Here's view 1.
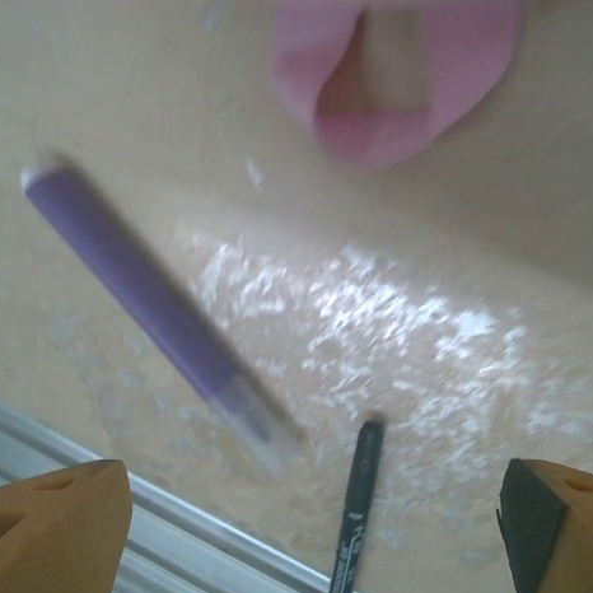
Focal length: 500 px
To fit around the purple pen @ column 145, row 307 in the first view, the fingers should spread 2.1 cm.
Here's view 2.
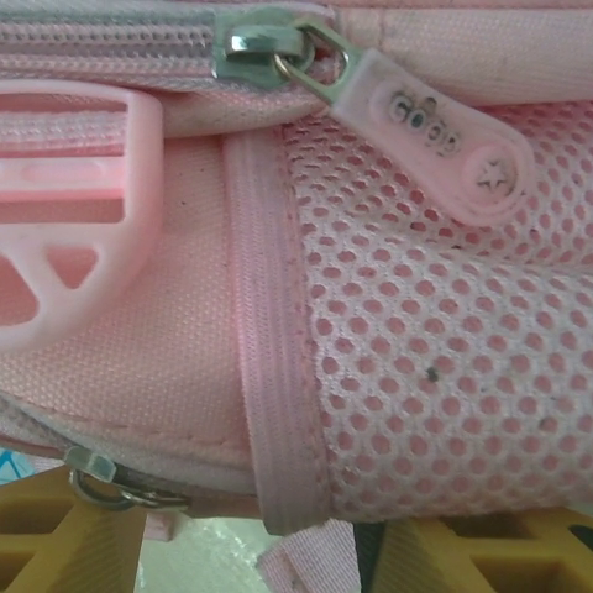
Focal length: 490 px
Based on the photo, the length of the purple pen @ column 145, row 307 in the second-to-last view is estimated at 14.0 cm.
